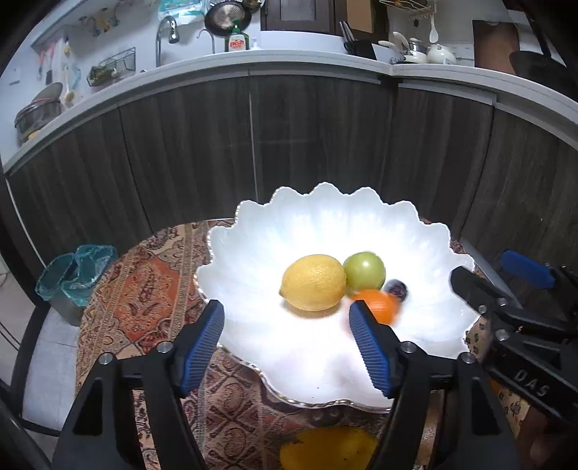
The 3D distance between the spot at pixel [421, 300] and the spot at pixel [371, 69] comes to 63.5cm.
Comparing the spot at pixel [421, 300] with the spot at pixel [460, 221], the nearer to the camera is the spot at pixel [421, 300].
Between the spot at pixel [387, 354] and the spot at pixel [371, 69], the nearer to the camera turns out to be the spot at pixel [387, 354].
